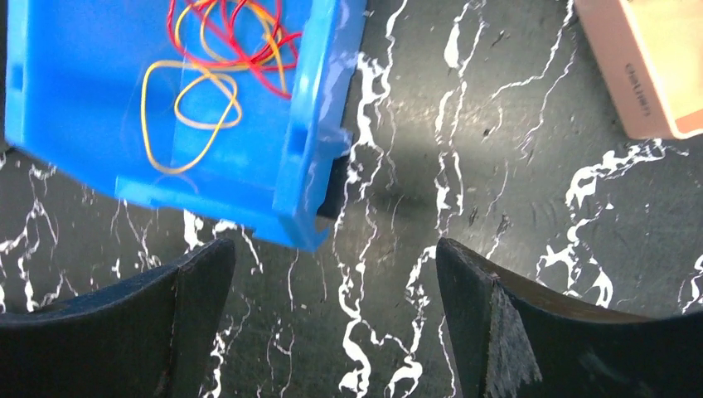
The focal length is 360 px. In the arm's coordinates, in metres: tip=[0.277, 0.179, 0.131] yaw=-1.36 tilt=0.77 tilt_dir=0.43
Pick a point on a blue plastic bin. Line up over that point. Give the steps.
Blue plastic bin: pixel (86, 45)
Where the gripper would land: (371, 206)
Offset right in the picture ≈ -0.139 m
Offset up in the picture ≈ 0.094 m
Picture right, in the arm's axes = (cos(yaw), sin(yaw)) = (cos(-1.36), sin(-1.36)) = (0.209, -0.978)
Picture up, in the arm's axes = (-sin(yaw), cos(yaw)) = (0.978, 0.209)
Move = offset right · picture right + offset up · picture up = -0.139 · (0.209, -0.978) + 0.094 · (0.978, 0.209) = (0.063, 0.156) m
Goal = tip + move = (0.277, 0.179) + (0.063, 0.156) = (0.340, 0.335) m
Distance to move = √(0.063² + 0.156²) = 0.168 m
Lined up before the move (within 0.02 m)? 0.168 ≥ 0.02, so no
